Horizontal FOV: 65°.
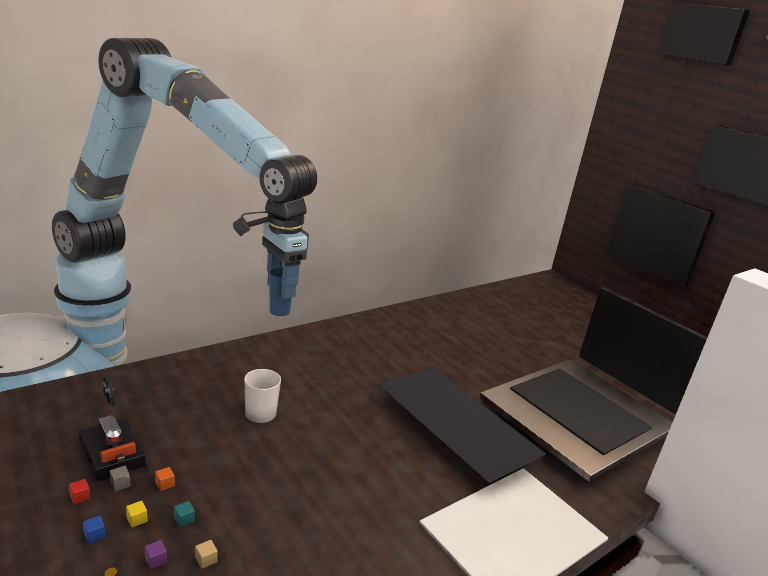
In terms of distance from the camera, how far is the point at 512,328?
194.4 centimetres

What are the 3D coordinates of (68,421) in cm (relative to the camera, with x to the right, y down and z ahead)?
(-66.6, 28.2, 128.2)

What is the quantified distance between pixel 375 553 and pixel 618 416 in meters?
0.721

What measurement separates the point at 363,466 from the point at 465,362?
1.778ft

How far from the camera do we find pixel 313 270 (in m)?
2.598

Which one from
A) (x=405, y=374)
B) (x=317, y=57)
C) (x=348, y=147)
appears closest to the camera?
(x=405, y=374)

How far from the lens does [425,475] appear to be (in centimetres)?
127.7

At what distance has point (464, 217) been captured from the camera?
119.61 inches

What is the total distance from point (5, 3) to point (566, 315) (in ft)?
6.212

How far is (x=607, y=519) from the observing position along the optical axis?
4.040 ft

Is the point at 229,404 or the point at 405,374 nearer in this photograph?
the point at 229,404

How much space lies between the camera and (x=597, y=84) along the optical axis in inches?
127.37

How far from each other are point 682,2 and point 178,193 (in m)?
1.741

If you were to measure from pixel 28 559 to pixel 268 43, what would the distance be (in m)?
1.683

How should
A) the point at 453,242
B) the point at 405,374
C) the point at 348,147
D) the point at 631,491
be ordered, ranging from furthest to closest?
the point at 453,242 → the point at 348,147 → the point at 405,374 → the point at 631,491

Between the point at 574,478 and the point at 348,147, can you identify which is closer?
the point at 574,478

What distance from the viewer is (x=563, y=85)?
3074 mm

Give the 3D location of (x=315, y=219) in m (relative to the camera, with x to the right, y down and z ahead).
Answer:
(-0.281, -0.281, 2.493)

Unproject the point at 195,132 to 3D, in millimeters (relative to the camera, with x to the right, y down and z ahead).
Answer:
(-635, -523, 2045)

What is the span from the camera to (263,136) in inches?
44.81

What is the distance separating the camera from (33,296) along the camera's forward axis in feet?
6.398

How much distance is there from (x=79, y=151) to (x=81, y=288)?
21.39 inches

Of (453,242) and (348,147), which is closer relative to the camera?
(348,147)
